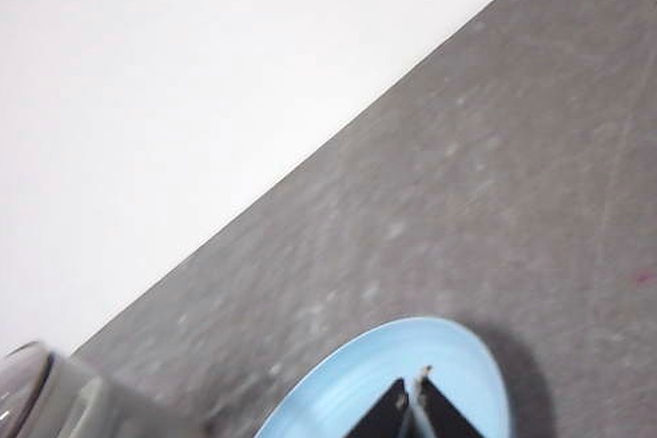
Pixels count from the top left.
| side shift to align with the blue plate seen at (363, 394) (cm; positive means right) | -2.8 |
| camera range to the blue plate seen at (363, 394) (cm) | 35.6 |
